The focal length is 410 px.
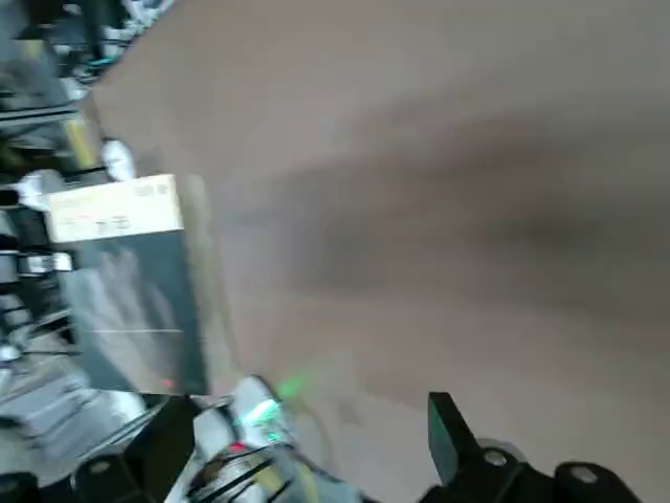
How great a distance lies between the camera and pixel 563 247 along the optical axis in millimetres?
483

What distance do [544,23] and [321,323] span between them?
0.65 m

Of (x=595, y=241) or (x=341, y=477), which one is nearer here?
(x=595, y=241)

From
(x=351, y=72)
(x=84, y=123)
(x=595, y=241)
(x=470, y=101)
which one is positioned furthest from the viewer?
(x=84, y=123)

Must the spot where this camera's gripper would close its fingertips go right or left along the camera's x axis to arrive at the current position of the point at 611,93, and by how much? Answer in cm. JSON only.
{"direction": "right", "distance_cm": 28.4}

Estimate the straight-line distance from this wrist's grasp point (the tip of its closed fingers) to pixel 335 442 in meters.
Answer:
0.96

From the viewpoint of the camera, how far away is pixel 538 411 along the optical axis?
1.916 feet

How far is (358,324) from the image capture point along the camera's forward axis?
2.601 ft

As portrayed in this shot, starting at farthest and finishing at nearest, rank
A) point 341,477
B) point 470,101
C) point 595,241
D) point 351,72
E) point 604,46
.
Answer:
point 341,477 → point 351,72 → point 470,101 → point 595,241 → point 604,46

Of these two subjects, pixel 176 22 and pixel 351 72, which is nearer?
pixel 351 72

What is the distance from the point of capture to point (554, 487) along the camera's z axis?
93 millimetres

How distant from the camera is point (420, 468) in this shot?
2.693 ft

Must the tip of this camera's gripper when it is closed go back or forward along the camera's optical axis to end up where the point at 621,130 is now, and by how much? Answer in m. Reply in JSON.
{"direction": "forward", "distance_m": 0.251}

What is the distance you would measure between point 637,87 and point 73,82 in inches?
58.90

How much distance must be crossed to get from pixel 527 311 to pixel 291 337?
0.58m

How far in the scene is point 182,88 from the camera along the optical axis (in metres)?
0.92

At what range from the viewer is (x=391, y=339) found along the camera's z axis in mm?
745

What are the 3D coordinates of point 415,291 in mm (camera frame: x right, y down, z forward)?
(129, 63, 666)

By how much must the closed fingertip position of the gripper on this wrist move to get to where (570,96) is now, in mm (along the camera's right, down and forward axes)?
(256, -221, 271)

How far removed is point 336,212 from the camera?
72.6 centimetres

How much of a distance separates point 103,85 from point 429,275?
3.798ft

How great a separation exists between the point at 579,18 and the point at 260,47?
506 millimetres

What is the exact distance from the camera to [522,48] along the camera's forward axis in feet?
1.44

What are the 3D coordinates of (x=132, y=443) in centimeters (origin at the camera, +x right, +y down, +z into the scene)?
(-5.5, 5.2, 10.9)

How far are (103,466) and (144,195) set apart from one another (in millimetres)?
289

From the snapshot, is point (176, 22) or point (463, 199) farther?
point (176, 22)

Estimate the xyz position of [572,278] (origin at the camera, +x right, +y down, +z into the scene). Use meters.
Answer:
(0.286, 0.030, 0.489)
